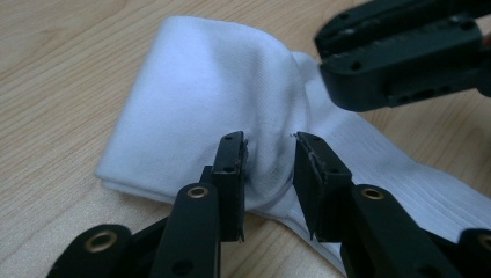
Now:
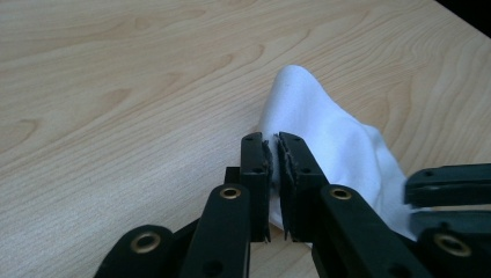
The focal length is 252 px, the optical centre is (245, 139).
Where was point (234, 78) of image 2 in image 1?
[129, 24]
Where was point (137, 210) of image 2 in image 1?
[1, 194]
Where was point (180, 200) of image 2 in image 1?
[58, 174]
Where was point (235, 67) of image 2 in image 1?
[130, 12]
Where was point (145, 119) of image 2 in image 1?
[11, 90]
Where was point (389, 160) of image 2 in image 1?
[314, 83]
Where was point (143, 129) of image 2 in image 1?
[8, 101]
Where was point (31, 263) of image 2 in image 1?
out of view
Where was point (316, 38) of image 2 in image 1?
out of view
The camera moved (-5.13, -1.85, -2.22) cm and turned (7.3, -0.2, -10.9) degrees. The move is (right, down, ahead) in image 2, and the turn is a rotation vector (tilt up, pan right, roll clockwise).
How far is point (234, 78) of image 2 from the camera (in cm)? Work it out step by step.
Same point in image 1: (129, 24)
Lens distortion: small
Without the rotation = (129, 24) rotated by (-7.3, 0.2, 10.9) degrees = (156, 43)
Disparity in x = 156 − 234 = -78 px
Pixels from centre = 156 − 245 = -89 px
Depth = (focal length × move right − pixels from centre × move ahead) / disparity = (252 × (-5.13) − (-89) × (-2.22)) / (-78) = (-1292.76 − 197.58) / (-78) = -1490.34 / (-78) = 19.1 cm
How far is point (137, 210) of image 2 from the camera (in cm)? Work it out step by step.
Same point in image 1: (1, 194)
Lens distortion: small
Without the rotation = (1, 194) rotated by (-7.3, 0.2, 10.9) degrees = (-12, 179)
Disparity in x = -12 − 137 = -149 px
Pixels from centre = -12 − 245 = -257 px
Depth = (focal length × move right − pixels from centre × move ahead) / disparity = (252 × (-5.13) − (-257) × (-2.22)) / (-149) = (-1292.76 − 570.54) / (-149) = -1863.3 / (-149) = 12.5 cm
